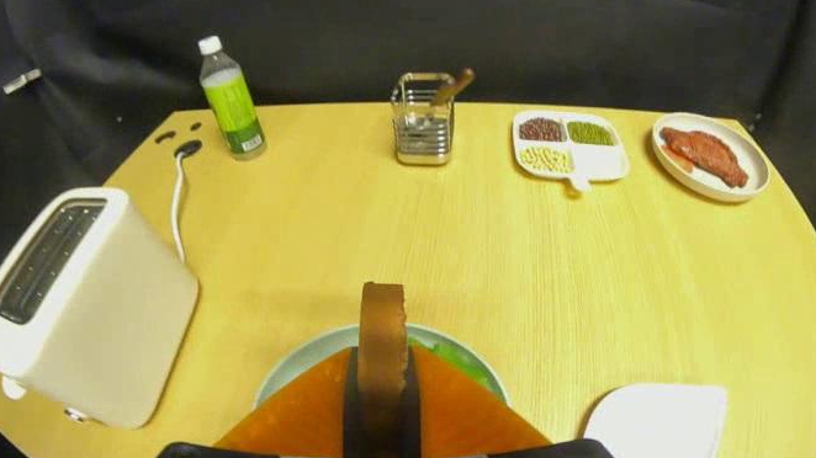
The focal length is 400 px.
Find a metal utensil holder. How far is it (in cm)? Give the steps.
Pixel: (424, 120)
Edges: (392, 119), (452, 119)
Span in the image = 452 − 392 = 60 px
True span ≈ 7.6 cm
Distance from the camera = focal length × true span / span in the image = 400 × 7.6 / 60 = 50.7 cm
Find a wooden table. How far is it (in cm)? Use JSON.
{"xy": [526, 272], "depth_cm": 38.0}
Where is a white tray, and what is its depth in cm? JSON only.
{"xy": [660, 436], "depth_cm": 20.7}
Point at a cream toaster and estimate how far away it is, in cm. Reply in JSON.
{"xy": [86, 304], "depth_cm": 21.7}
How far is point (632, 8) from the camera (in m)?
0.52
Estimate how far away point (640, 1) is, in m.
0.51
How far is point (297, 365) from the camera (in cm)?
29.6
